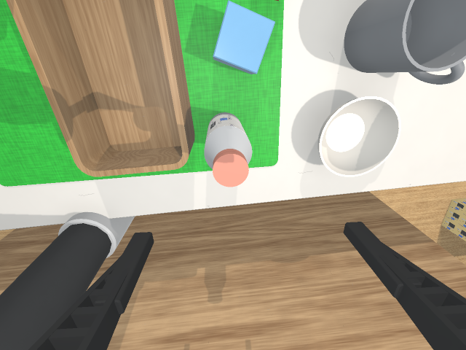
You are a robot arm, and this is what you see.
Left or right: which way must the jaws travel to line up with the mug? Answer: right
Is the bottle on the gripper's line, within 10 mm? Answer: no
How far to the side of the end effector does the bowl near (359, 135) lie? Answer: right 194 mm
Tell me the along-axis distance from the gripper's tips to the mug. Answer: ~201 mm
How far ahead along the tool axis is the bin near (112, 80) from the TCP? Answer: ~217 mm
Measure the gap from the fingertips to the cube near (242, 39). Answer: ~203 mm
